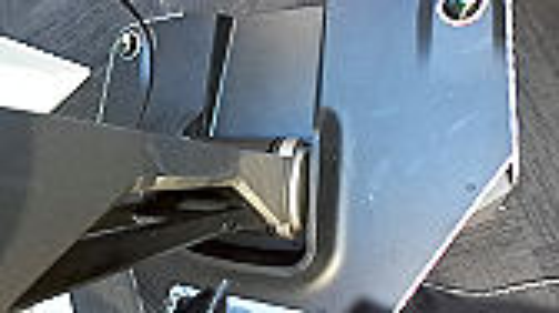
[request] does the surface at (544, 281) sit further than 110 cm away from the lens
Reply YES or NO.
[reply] NO
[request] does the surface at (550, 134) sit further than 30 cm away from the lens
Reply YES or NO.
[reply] YES
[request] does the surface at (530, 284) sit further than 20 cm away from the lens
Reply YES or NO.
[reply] YES
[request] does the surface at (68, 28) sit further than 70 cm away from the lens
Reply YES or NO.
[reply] YES
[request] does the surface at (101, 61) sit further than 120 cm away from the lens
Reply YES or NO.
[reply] NO
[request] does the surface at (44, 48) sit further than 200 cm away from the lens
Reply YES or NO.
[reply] NO
